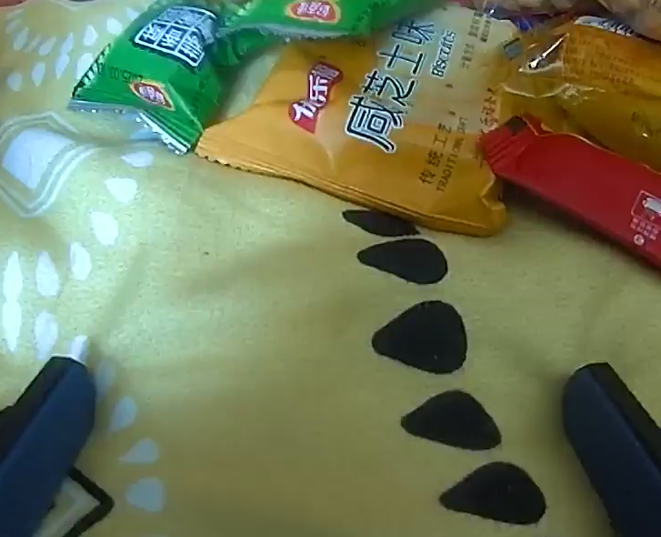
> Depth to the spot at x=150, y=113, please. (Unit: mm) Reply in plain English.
The spot at x=150, y=113 lies at roughly 136 millimeters from the camera.
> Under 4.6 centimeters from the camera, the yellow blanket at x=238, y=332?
no
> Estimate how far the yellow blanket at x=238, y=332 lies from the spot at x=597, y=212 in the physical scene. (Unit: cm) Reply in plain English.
The distance from the spot at x=597, y=212 to the yellow blanket at x=238, y=332 is 8.1 centimeters.
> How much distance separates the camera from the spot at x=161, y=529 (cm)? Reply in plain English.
The spot at x=161, y=529 has a depth from the camera of 7.6 centimeters.
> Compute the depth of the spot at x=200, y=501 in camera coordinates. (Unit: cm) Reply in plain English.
The estimated depth of the spot at x=200, y=501 from the camera is 7.9 centimeters.
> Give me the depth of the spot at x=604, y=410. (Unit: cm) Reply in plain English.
The estimated depth of the spot at x=604, y=410 from the camera is 8.1 centimeters.
